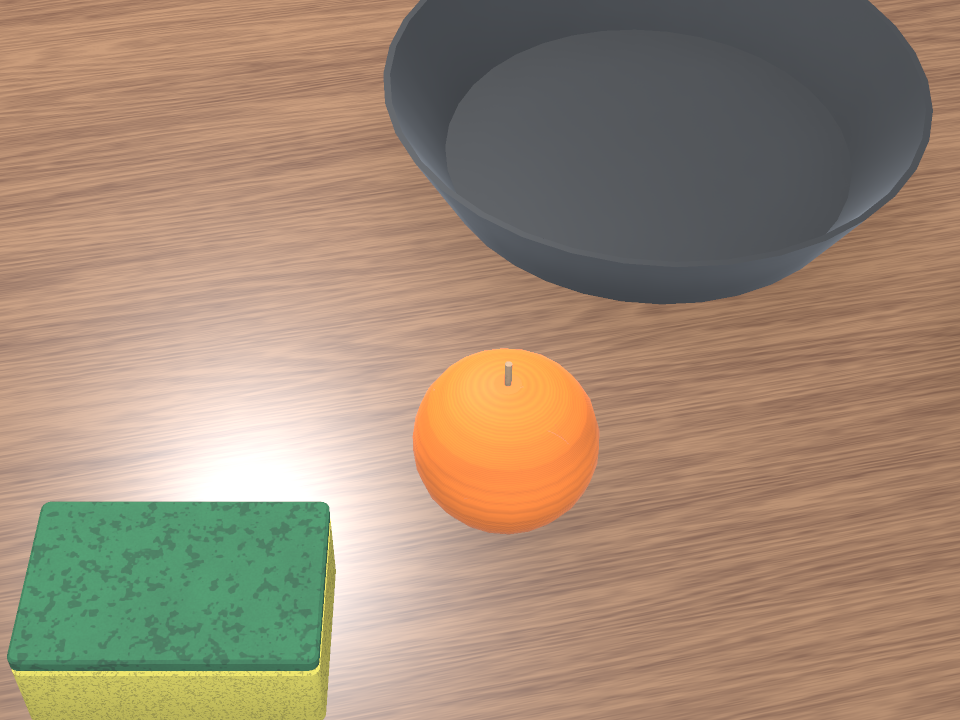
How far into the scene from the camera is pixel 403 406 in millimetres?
603

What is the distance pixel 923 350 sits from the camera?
24.63 inches

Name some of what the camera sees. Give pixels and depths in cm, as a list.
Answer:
- sponge (176,611): 49.1 cm

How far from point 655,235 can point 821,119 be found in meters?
0.117

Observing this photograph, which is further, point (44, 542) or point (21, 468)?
point (21, 468)

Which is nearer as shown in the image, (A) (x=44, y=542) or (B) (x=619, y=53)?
(A) (x=44, y=542)

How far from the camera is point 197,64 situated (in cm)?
75.0

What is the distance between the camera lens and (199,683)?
0.488 metres

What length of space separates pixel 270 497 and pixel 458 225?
0.165 m

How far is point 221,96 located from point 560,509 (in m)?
0.307

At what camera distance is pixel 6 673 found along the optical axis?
1.707ft

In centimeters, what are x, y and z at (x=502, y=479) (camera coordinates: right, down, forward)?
(0.8, 4.1, 52.0)

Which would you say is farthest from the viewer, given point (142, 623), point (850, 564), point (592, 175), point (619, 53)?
point (619, 53)

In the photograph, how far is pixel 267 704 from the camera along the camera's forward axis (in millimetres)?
498

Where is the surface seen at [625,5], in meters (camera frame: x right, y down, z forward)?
(0.073, -0.177, 0.763)

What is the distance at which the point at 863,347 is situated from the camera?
2.055 ft

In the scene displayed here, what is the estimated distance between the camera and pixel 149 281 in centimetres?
64.8

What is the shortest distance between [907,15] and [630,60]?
152 mm
